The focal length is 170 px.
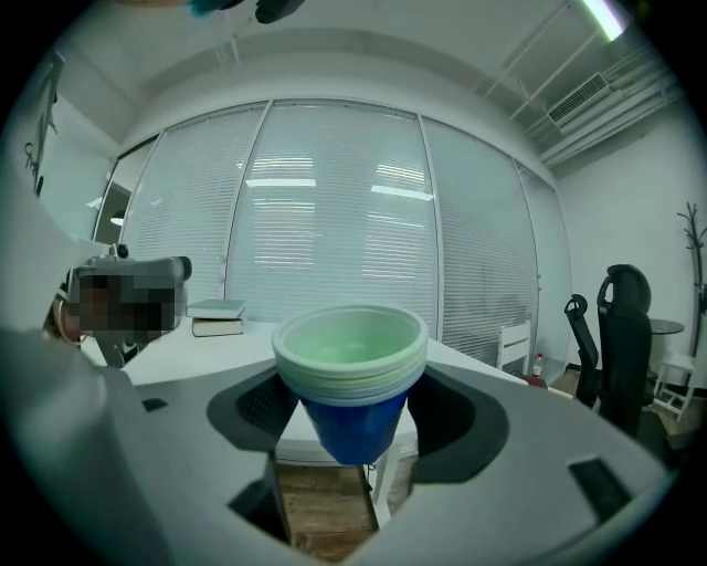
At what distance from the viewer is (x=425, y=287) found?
2.670 ft

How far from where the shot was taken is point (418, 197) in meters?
0.847

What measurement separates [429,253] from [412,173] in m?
0.496

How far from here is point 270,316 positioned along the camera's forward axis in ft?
2.326

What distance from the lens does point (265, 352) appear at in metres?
0.368

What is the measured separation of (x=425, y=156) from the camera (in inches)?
34.59

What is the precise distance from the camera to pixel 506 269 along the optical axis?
2.920 ft

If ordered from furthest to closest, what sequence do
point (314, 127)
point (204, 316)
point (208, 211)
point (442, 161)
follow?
point (442, 161), point (314, 127), point (208, 211), point (204, 316)

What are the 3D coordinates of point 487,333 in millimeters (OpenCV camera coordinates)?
(834, 353, 838)

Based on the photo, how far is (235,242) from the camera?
70.8 cm

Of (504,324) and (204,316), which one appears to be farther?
(504,324)

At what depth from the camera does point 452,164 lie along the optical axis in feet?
2.950

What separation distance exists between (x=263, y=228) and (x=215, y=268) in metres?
0.315

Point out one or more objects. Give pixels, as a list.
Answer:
- nested paper cups (351, 359)

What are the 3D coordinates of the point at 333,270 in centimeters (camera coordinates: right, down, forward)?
(-9.7, -3.0, 76.3)

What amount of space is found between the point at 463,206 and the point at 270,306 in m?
1.227

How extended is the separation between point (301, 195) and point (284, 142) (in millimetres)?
409

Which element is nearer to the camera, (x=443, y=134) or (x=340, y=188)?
(x=340, y=188)
